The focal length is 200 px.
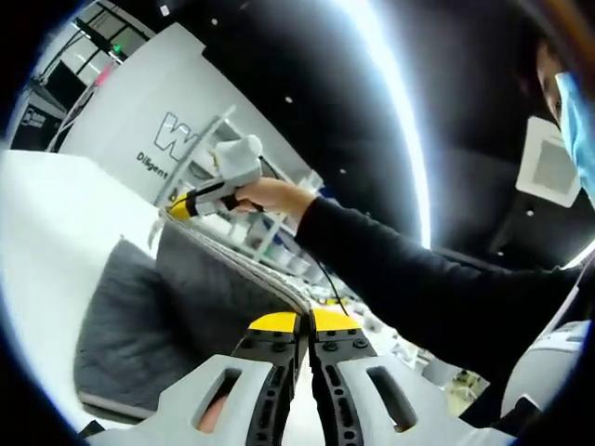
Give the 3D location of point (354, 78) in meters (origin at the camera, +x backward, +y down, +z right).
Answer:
(-1.885, -1.773, 0.660)

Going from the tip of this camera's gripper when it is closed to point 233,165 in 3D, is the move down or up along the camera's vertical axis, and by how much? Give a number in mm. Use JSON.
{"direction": "up", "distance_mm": 133}

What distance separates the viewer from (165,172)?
6.538ft

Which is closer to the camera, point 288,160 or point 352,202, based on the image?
point 288,160

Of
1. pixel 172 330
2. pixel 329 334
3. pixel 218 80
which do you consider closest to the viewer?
pixel 329 334

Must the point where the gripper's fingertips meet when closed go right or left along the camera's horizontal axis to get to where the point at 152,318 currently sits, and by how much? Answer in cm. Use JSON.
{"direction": "left", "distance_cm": 17.7}

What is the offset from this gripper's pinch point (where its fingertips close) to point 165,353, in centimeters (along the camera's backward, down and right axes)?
(-0.4, 8.0, -13.3)

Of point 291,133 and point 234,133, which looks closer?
point 234,133

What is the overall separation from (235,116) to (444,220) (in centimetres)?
400.3

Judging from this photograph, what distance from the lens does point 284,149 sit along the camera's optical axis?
315.0 centimetres

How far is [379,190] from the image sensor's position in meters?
3.457

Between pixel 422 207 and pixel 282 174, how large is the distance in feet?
7.069

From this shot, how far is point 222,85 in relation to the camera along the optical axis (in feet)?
7.133

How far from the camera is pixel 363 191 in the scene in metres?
3.737

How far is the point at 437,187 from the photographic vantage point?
2536mm

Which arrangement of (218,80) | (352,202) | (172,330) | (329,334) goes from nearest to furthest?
(329,334) → (172,330) → (218,80) → (352,202)

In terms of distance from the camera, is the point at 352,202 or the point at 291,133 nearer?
the point at 291,133

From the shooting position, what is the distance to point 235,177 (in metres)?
0.273

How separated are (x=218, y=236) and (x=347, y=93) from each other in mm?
2530

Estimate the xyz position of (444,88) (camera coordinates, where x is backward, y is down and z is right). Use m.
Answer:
(-1.251, -1.377, 1.478)

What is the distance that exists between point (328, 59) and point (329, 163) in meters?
1.965

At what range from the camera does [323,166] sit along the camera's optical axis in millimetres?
3655

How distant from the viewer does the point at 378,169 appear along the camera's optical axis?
304.2 centimetres

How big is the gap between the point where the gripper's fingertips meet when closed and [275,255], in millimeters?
3103

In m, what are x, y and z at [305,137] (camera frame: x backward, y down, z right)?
(-3.216, -1.473, 0.078)

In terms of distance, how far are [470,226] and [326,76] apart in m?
3.453

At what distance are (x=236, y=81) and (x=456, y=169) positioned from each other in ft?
11.222
